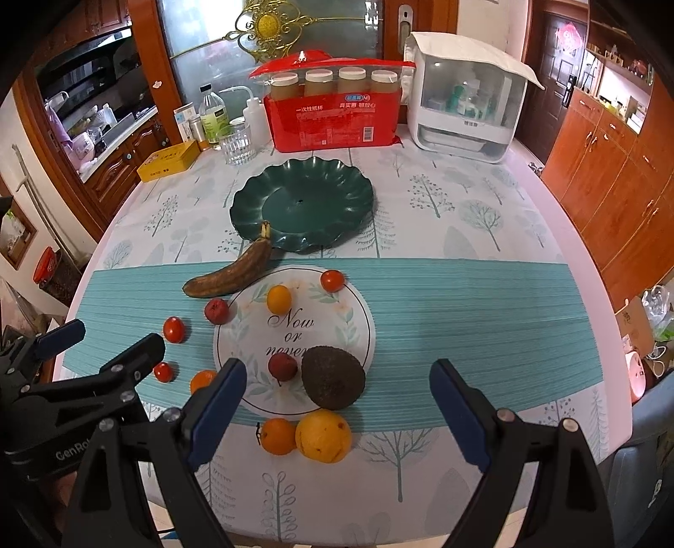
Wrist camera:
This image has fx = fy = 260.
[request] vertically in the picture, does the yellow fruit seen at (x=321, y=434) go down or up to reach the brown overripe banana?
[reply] up
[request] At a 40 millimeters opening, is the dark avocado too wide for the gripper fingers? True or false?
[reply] true
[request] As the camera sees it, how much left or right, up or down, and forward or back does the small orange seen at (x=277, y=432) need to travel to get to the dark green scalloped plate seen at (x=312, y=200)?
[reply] right by 15 millimeters, up by 292 millimeters, forward by 205 millimeters
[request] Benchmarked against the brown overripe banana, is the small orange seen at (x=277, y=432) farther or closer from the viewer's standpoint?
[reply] closer
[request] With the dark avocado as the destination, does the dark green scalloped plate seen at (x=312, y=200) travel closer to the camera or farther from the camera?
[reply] closer
